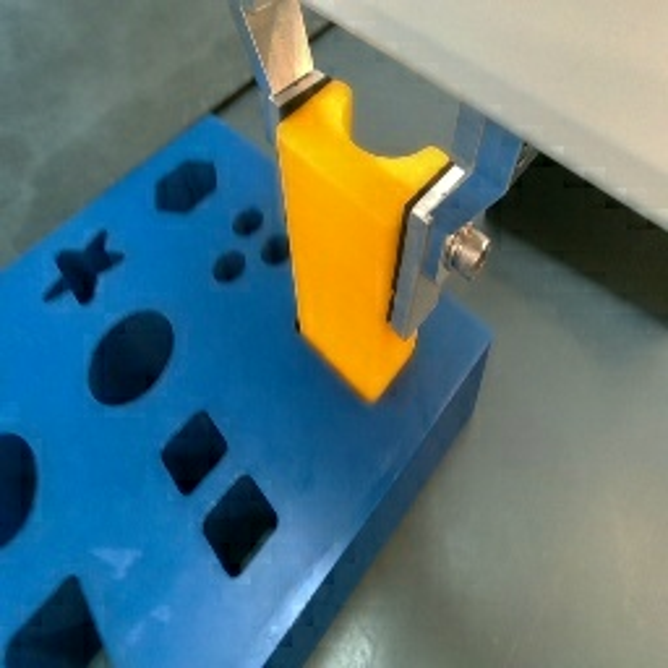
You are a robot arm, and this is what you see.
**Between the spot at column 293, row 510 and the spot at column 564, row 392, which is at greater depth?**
the spot at column 564, row 392

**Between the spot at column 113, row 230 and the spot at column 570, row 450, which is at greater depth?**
the spot at column 113, row 230

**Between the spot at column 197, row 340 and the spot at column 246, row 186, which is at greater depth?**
the spot at column 246, row 186

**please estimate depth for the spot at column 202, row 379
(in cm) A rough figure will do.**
about 20 cm

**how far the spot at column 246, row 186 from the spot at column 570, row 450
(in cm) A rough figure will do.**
about 22 cm

